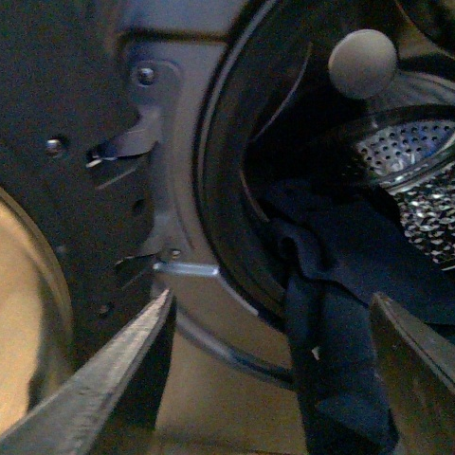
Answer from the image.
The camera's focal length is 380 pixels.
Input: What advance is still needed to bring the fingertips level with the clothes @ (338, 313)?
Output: 19.0 centimeters
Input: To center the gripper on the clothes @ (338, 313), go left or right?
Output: right
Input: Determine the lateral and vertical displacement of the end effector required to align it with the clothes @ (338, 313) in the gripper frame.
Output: right by 8.9 centimeters, down by 17.6 centimeters
